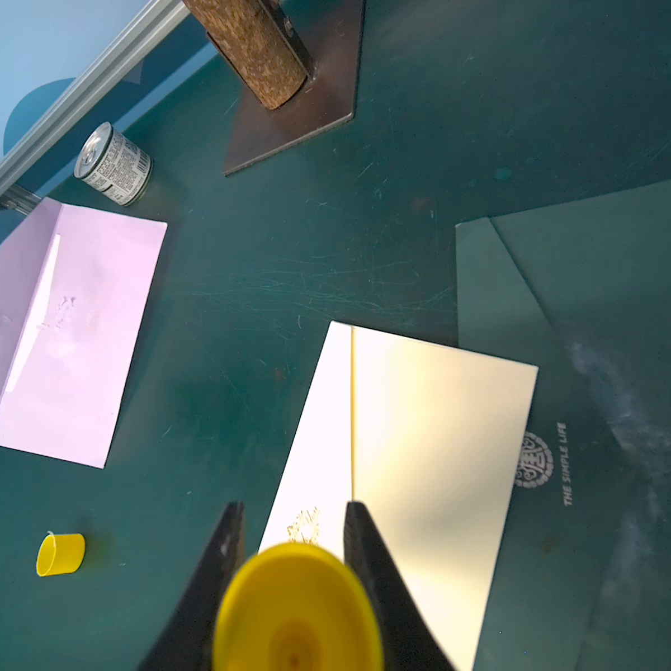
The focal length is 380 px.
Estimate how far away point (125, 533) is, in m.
0.287
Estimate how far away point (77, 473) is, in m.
0.352
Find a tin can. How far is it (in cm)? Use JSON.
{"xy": [114, 161], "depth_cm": 46.0}
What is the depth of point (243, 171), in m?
0.365
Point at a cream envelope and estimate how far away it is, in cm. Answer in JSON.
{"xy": [437, 442], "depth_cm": 18.2}
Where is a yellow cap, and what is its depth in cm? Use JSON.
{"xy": [61, 556], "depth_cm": 30.0}
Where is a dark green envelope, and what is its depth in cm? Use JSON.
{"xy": [653, 279], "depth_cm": 15.5}
